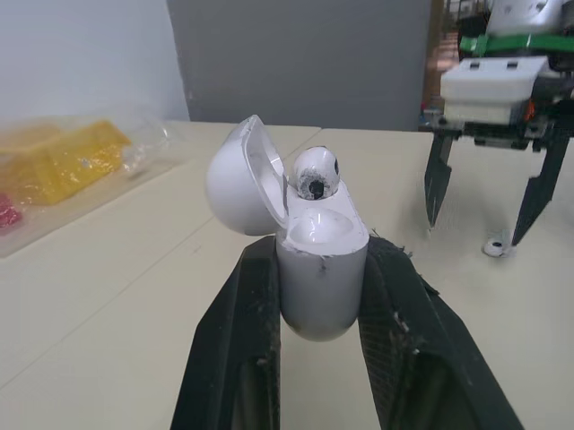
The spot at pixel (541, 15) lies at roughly 7.8 in from the camera.
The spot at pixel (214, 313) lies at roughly 2.6 in from the camera.
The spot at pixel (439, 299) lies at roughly 2.6 in from the camera.
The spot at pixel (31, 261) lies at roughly 13.6 in from the camera.
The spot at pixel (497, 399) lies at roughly 2.2 in from the camera.
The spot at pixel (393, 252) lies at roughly 3.1 in from the camera.
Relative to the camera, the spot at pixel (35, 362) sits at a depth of 9.2 in.
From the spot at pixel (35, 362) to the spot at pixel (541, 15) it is 15.0 in.
